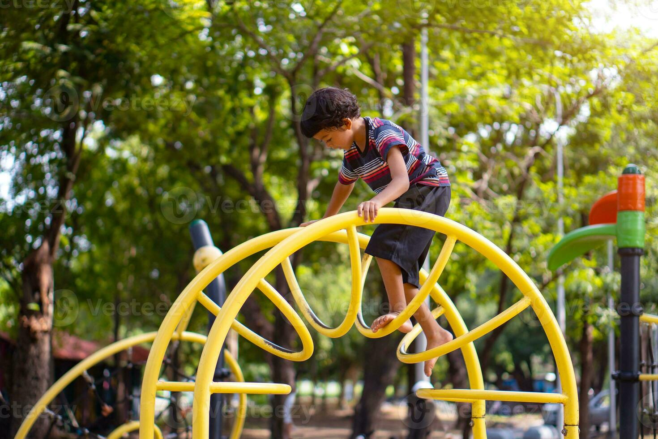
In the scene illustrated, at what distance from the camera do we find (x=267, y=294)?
9.83ft

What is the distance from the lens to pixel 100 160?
11.8m

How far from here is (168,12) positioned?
713 cm

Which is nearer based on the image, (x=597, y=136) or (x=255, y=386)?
(x=255, y=386)

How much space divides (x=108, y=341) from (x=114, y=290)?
5183 mm

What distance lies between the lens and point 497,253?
264cm

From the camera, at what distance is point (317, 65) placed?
854 cm

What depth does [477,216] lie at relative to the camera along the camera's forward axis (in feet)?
27.6

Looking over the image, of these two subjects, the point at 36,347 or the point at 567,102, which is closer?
the point at 36,347

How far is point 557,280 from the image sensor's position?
980 centimetres

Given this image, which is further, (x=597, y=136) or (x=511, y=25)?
(x=597, y=136)

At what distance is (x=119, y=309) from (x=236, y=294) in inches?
426

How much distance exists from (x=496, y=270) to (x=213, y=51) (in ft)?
33.0

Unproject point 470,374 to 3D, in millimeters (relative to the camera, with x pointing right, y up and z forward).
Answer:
(726, -795, 3266)

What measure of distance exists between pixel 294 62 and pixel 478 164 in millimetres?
3270

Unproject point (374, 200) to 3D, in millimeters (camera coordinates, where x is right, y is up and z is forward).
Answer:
(179, 72, 2484)

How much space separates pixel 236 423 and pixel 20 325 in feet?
12.3

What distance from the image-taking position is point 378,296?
508 inches

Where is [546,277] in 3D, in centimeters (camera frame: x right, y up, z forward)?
(340, -90, 998)

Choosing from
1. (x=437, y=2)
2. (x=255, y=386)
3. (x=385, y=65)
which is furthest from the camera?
(x=385, y=65)

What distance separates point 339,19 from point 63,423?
5313 mm

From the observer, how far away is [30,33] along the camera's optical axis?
22.7 ft

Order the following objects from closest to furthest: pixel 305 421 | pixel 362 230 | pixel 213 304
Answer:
pixel 213 304 → pixel 362 230 → pixel 305 421
